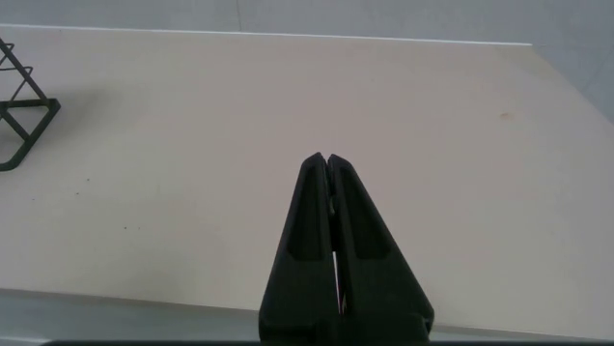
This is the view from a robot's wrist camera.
Depth-wise, which is further back, the rack at (19, 105) or the surface at (390, 203)? Tell me briefly. The rack at (19, 105) is the more distant one.
Give me the depth of the surface at (250, 85). Report lengths in cm. No need to be exact. Tell me briefly. About 49cm from the camera.
How far does the surface at (39, 226) lie from the point of view of this shot, in cm? No need to be exact. Tell me briefly. The surface at (39, 226) sits about 33cm away.
From the camera's point of view, how much farther is the surface at (339, 132) than the surface at (512, 201), in cm? No need to be exact. Tell me briefly. The surface at (339, 132) is 7cm farther back.
